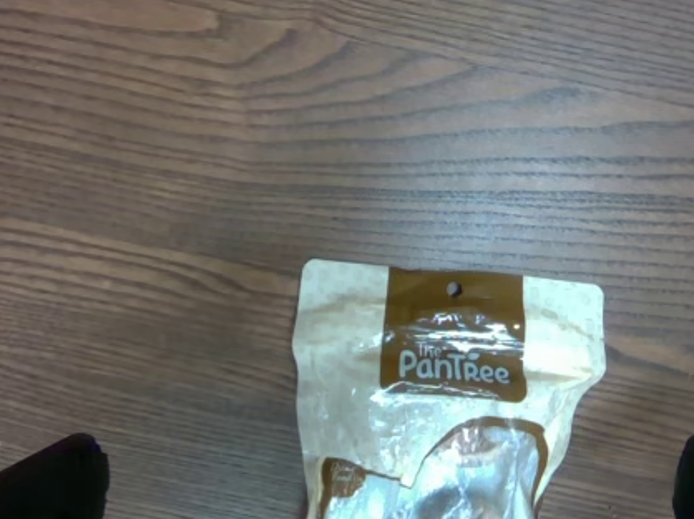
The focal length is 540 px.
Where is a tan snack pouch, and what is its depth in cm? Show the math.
Pixel: (450, 357)
Opposite edges: (298, 416), (571, 416)
Size in the image = 571 - 298 = 273 px
Physical size ≈ 13.9 cm
Distance = focal length * physical size / size in the image = 540 * 13.9 / 273 = 27.5 cm
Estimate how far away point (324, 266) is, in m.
0.275
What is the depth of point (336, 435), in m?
0.270
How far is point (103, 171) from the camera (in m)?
0.271
